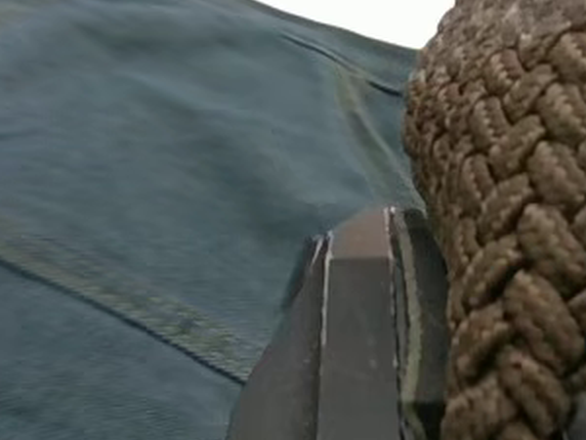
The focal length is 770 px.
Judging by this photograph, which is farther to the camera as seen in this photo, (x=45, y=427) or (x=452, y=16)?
(x=45, y=427)

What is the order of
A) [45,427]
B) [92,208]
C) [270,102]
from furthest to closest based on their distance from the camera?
[270,102]
[92,208]
[45,427]

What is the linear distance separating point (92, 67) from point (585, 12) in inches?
9.52

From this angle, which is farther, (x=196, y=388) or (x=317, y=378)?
(x=196, y=388)

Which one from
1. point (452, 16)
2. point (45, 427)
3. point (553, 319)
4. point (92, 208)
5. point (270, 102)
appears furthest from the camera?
point (270, 102)

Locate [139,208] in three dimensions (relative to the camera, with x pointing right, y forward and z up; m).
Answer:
(-0.045, 0.238, 0.004)

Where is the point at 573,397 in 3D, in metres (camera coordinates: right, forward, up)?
(0.021, 0.057, -0.014)

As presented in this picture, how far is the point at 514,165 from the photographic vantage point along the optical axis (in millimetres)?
60

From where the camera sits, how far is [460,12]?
0.079 metres

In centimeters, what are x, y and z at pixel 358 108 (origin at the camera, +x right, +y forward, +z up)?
(2.4, 28.9, 4.2)

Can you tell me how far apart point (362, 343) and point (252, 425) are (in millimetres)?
11

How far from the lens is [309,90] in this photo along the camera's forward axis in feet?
0.958

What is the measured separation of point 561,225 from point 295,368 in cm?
2.5

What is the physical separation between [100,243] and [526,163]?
0.593 feet

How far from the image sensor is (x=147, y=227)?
23.2 centimetres

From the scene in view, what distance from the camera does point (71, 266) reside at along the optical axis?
21.8 cm

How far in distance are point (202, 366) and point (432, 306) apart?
136 mm

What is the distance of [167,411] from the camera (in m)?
0.187

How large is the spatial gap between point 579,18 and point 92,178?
20.1 centimetres

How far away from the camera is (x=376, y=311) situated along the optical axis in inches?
2.71

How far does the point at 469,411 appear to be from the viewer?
0.057 m

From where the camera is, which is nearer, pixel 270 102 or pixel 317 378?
pixel 317 378

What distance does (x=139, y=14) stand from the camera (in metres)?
0.306
